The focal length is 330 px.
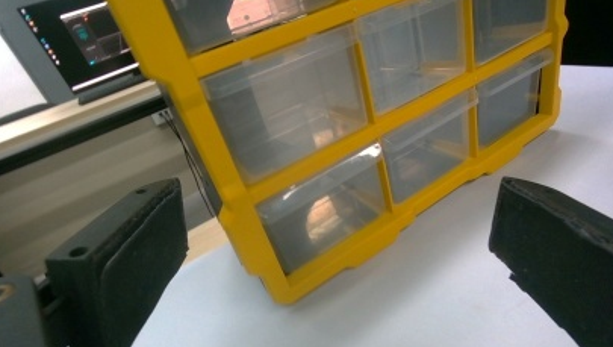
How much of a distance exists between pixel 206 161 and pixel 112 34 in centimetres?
140.6

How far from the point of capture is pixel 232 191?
220 mm

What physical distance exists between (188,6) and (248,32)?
3.8 cm

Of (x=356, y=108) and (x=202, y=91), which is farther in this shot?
(x=356, y=108)

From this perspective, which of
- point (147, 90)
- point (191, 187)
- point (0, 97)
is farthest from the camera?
point (0, 97)

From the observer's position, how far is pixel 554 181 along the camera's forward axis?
1.079 ft

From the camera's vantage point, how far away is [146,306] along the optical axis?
0.243 ft

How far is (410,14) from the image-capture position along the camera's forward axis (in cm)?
25.0

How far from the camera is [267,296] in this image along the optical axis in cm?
30.4

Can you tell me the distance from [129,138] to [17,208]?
0.40 m

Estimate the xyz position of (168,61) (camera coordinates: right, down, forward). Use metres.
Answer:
(-0.074, -0.060, 0.175)

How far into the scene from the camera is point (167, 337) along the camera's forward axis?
294 millimetres

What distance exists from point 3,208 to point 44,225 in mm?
121

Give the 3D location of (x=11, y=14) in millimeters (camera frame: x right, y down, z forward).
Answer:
(-2398, -1292, 2619)

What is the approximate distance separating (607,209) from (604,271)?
0.30 m

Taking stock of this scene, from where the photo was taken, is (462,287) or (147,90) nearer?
(462,287)

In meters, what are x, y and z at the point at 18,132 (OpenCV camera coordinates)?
(-0.928, -0.132, 1.041)

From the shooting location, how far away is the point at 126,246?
6.7cm

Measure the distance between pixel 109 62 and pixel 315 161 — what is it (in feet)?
4.62

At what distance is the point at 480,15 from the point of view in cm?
29.6

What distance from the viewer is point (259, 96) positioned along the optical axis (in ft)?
0.71

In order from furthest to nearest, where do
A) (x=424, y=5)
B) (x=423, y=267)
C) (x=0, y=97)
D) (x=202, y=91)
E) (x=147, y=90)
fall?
(x=0, y=97) > (x=147, y=90) > (x=423, y=267) > (x=424, y=5) > (x=202, y=91)

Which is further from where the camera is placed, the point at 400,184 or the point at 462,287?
the point at 400,184
